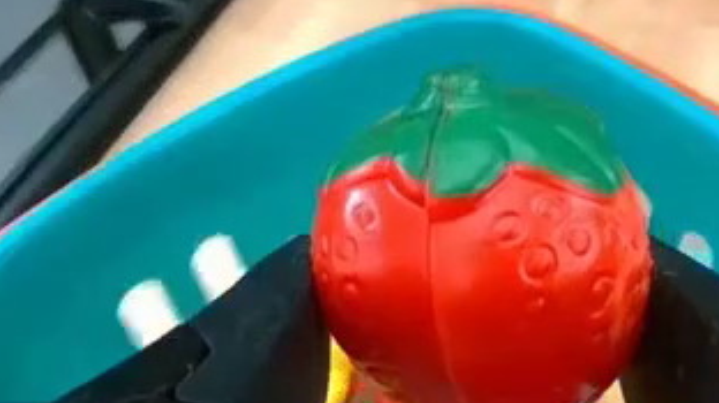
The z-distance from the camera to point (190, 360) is 7.0cm.
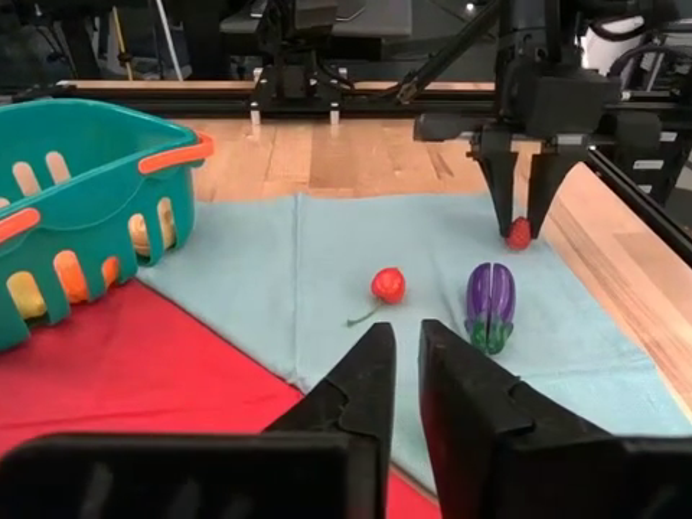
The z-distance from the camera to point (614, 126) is 34.7cm.
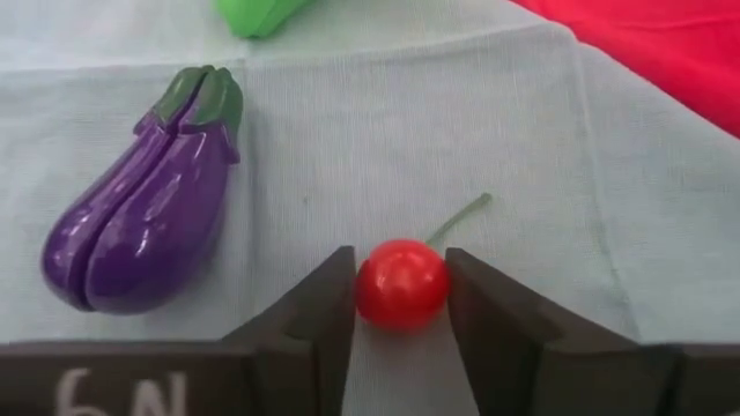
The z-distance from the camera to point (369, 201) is 12.0cm.
